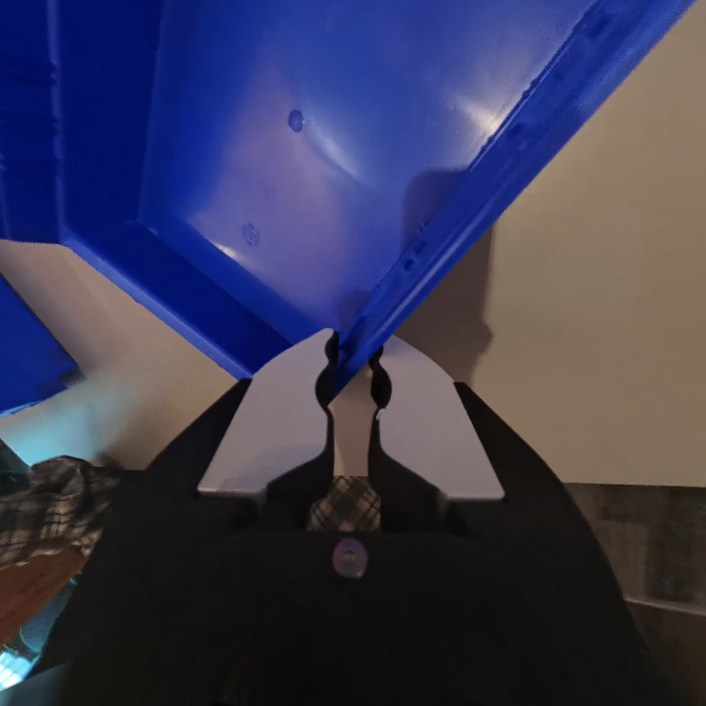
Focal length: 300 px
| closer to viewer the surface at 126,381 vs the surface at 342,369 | the surface at 342,369 |
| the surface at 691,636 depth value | 123.3 centimeters |
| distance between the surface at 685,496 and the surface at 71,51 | 160.3 centimeters |
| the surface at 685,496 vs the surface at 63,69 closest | the surface at 63,69 |
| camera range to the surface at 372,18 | 13.3 centimeters |
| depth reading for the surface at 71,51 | 14.6 centimeters |
